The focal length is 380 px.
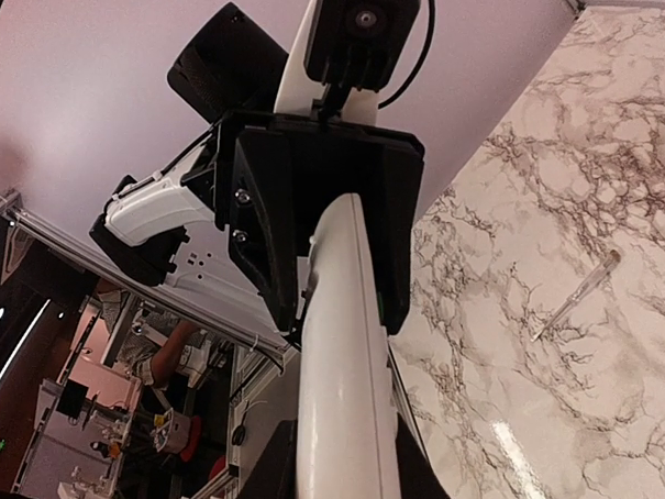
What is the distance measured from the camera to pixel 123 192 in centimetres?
39.3

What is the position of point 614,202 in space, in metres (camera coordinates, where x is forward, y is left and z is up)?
(0.345, -0.320, 0.051)

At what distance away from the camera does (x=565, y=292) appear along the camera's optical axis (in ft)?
1.176

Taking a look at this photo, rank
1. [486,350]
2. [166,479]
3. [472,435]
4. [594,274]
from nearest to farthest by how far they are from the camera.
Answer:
1. [594,274]
2. [472,435]
3. [486,350]
4. [166,479]

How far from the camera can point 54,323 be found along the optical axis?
3.608 m

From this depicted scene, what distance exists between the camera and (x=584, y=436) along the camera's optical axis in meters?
0.264

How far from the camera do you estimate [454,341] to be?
0.469 meters

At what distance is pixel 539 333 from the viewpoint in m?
0.365

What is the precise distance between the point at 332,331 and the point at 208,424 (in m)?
2.589

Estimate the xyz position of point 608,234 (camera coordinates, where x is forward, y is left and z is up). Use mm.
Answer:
(338, -301, 15)

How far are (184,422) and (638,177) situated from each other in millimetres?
2536

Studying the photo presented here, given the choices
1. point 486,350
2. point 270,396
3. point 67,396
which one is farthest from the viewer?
point 67,396

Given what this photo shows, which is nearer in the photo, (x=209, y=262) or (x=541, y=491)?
(x=541, y=491)

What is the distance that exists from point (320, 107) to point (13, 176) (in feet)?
2.606

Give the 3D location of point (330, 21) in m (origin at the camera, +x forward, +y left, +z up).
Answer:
(0.117, 0.001, 0.080)

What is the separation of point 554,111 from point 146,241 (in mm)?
614

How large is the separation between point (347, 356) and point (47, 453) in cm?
369.4

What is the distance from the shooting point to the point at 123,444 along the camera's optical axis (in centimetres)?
244.6

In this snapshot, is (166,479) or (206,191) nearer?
(206,191)

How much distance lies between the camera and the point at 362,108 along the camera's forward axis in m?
0.176

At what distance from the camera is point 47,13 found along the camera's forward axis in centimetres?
46.2

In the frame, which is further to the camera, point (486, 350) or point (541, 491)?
point (486, 350)

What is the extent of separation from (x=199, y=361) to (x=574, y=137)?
137.7 cm
